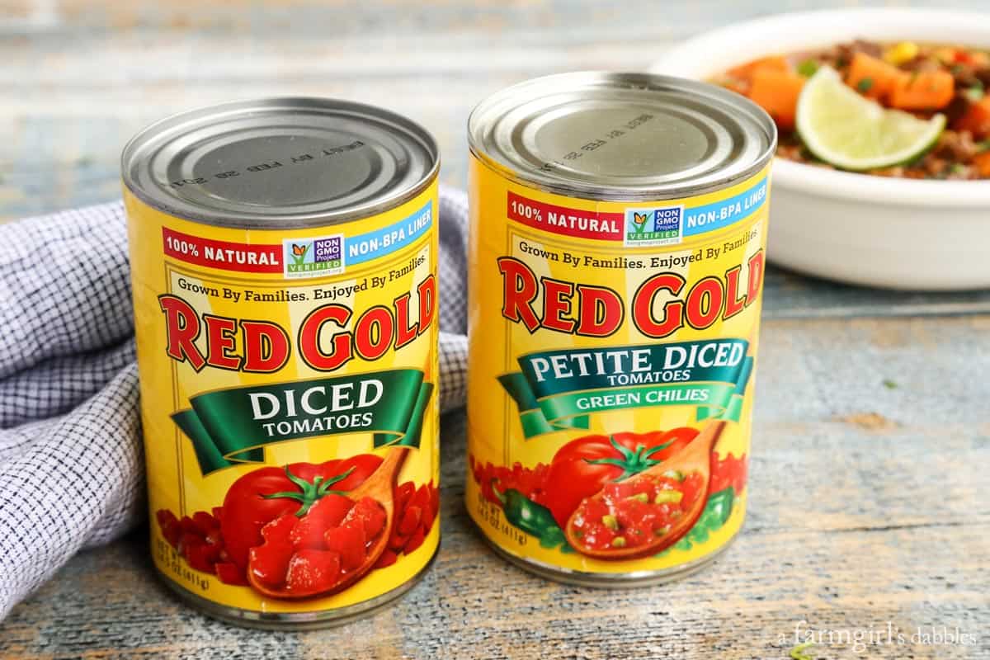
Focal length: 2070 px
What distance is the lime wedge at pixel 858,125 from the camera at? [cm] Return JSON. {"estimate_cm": 71.1}
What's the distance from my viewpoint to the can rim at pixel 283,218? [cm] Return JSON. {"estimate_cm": 47.7}
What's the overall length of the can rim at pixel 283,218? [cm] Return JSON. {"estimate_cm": 7.5}
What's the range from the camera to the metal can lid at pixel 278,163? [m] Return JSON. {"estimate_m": 0.510}
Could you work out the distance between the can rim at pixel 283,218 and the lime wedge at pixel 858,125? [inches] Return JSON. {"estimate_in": 11.6}
